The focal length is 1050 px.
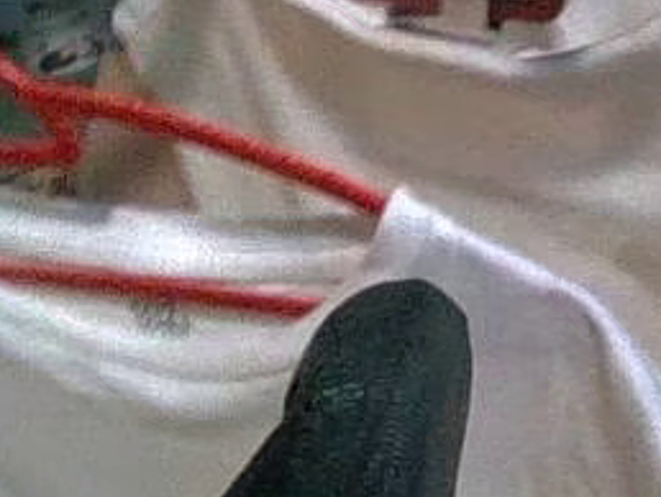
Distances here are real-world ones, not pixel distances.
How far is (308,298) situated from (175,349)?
0.052 metres

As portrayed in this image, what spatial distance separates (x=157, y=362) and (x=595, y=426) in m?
0.132

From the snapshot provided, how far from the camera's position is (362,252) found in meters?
0.264

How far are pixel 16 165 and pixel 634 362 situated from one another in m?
0.174

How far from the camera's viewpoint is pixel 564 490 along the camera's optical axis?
279mm

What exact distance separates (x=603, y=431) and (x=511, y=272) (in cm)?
5.1

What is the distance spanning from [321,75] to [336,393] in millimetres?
263

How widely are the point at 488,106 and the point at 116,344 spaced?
0.424 feet

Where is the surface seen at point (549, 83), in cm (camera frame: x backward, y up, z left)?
(-28.3, 4.5, -6.0)

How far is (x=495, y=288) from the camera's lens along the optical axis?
24.5 centimetres

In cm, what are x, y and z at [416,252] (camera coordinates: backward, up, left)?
(-24.8, -0.1, -2.0)

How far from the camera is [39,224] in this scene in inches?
12.38

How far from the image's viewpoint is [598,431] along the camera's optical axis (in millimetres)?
257

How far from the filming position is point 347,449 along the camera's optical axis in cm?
7.2

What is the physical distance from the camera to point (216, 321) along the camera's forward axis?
30.3 cm

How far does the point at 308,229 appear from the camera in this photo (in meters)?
0.276

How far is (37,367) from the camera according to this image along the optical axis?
339 millimetres

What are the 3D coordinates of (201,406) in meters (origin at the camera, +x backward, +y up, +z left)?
(-0.319, -0.047, 0.037)
